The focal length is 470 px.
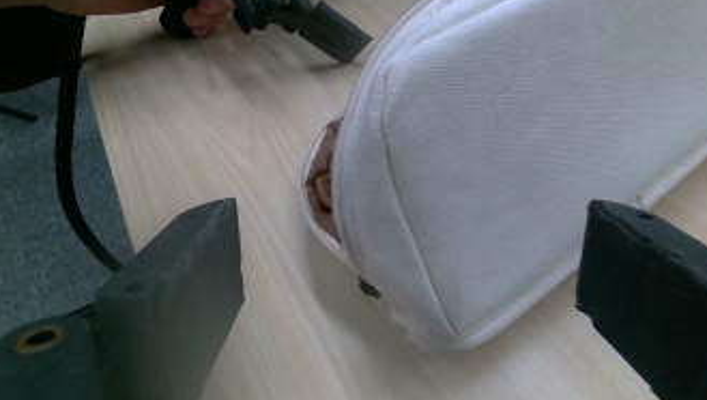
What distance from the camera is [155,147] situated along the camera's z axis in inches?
10.61

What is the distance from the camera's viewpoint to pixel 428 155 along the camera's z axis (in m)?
0.132

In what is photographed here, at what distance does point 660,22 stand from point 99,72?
0.329m

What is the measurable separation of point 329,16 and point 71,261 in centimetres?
106.7

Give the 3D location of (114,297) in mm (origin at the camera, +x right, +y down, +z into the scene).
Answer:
(-32, 13, 64)

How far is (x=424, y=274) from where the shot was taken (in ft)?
0.467

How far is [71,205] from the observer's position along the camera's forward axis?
1.283ft

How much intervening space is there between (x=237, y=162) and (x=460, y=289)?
151mm

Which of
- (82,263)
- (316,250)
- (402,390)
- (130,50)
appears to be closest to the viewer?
(402,390)

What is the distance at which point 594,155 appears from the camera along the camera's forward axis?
16.2 centimetres

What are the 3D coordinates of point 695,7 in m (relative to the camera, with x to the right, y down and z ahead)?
(0.126, -0.071, 0.166)

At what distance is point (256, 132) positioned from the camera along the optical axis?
10.54 inches

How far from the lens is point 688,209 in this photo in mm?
203

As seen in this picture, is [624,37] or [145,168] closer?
[624,37]

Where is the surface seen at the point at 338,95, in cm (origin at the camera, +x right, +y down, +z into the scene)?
(-0.9, -6.2, 28.0)

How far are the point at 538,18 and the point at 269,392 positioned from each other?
0.159 metres

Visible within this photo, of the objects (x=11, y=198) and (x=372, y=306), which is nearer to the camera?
(x=372, y=306)

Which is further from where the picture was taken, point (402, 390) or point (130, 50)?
point (130, 50)

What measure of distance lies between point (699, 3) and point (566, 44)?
0.069 metres

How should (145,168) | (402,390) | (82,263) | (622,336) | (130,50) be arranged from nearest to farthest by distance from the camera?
1. (622,336)
2. (402,390)
3. (145,168)
4. (130,50)
5. (82,263)

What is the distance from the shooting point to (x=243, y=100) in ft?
0.943

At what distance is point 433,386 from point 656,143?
0.126 m

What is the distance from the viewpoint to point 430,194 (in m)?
0.136
